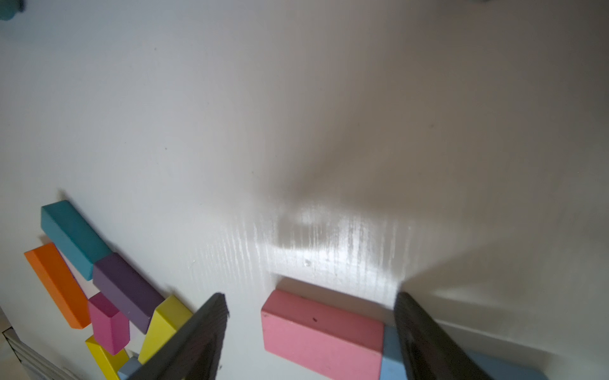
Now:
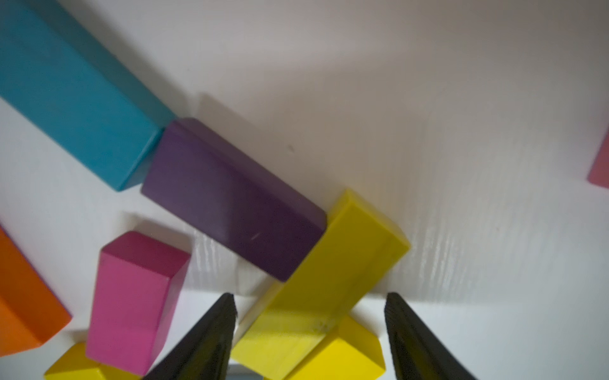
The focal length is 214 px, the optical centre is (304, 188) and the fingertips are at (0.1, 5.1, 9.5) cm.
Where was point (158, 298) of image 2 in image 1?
[109, 324]
